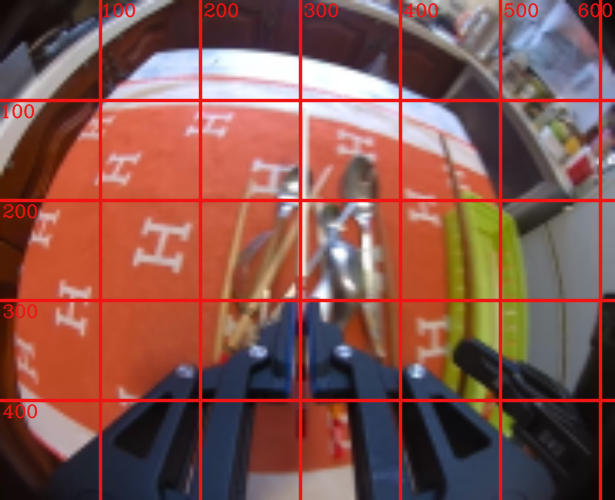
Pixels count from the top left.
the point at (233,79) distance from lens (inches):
10.7
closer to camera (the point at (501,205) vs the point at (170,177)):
point at (170,177)
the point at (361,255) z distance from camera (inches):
8.2
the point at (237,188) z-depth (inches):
8.2
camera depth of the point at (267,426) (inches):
5.5
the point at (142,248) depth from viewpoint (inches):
6.6
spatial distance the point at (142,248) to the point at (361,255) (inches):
7.6
